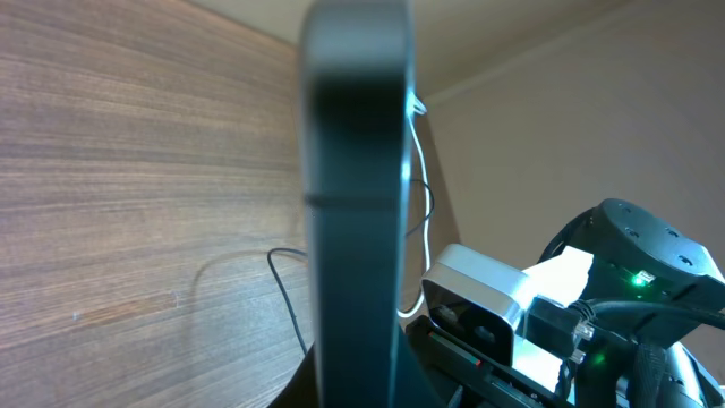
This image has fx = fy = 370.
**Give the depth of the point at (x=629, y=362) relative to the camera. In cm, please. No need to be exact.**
About 21 cm.

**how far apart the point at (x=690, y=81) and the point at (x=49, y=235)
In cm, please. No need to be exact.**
About 101 cm.

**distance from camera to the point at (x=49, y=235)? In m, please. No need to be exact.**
About 0.32 m.

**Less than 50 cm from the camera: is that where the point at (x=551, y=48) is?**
Nope.

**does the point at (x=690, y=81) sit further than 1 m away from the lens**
Nope.

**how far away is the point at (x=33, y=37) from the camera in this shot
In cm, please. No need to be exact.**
About 35 cm.

